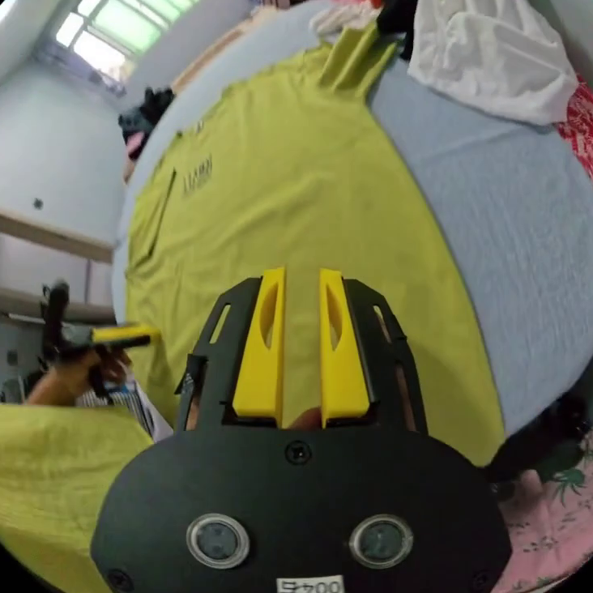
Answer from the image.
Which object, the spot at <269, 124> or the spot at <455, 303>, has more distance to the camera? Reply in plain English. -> The spot at <269, 124>, by depth.
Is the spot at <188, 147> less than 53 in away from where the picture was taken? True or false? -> True.
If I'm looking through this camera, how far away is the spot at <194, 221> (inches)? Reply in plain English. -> Estimated at 17.7 in.
